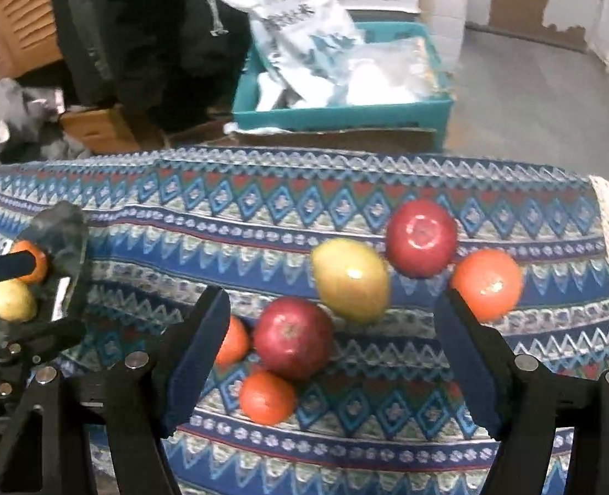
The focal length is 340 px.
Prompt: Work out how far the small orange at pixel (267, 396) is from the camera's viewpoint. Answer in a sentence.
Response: Measured from the camera, the small orange at pixel (267, 396) is 9.8 in away.

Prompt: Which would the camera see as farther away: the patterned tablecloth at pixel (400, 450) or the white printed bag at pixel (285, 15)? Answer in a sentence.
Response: Ranking the patterned tablecloth at pixel (400, 450) and the white printed bag at pixel (285, 15) by depth, the farther comes out as the white printed bag.

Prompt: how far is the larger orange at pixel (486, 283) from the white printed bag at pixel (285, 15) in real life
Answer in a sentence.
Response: Measured point to point, the white printed bag at pixel (285, 15) and the larger orange at pixel (486, 283) are 19.7 in apart.

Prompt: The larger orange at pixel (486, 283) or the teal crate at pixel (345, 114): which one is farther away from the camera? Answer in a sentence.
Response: Measured from the camera, the farther of the larger orange at pixel (486, 283) and the teal crate at pixel (345, 114) is the teal crate.

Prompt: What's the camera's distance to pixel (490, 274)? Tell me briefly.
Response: Pixel (490, 274) sits 10.1 in from the camera.

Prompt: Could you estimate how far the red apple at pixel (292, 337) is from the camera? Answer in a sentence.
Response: Seen from the camera, the red apple at pixel (292, 337) lies at a depth of 10.2 in.

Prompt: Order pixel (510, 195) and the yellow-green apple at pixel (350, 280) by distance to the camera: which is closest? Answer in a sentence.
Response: Comparing pixel (510, 195) with the yellow-green apple at pixel (350, 280), the nearer to the camera is the yellow-green apple at pixel (350, 280).

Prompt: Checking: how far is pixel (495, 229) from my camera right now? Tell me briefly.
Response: The distance between the lens and pixel (495, 229) is 12.8 in.

